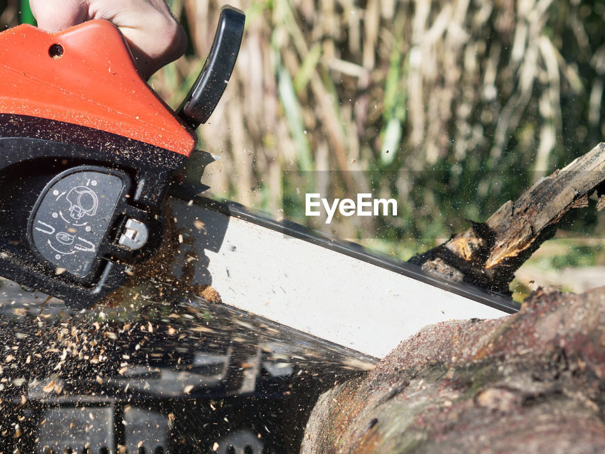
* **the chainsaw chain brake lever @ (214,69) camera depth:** 55 cm.
